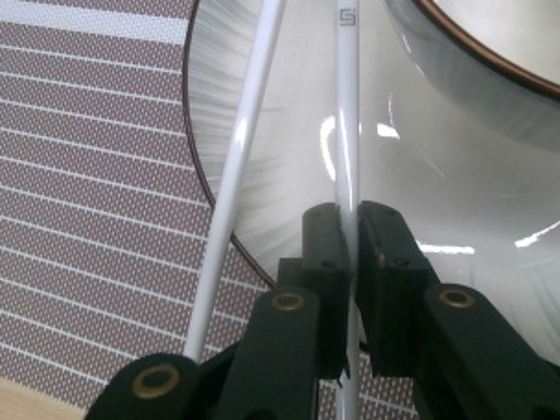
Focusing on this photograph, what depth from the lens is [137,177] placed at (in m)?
0.169

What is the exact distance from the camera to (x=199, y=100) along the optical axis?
0.130 meters

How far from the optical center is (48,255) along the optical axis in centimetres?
17.7

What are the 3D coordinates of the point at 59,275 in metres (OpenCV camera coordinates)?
(-0.091, 0.027, 0.174)

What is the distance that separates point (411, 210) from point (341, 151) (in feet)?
0.160

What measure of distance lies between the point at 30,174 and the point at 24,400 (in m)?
0.095

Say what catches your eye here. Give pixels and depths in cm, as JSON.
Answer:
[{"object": "white chopstick", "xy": [345, 124], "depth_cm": 9.3}, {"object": "plate", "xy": [513, 279], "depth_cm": 11.5}]

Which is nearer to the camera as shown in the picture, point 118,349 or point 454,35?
point 454,35

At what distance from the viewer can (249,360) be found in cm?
5.6

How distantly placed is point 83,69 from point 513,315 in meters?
0.193

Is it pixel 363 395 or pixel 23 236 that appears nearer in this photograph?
pixel 363 395

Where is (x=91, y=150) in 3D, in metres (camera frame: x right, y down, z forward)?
(-0.080, -0.026, 0.177)

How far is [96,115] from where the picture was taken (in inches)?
7.01

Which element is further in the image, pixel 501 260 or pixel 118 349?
pixel 118 349

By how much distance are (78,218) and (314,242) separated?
13.0 centimetres

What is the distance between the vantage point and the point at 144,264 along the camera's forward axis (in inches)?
6.43

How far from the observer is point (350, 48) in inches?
3.54

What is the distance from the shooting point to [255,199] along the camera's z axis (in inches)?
5.11
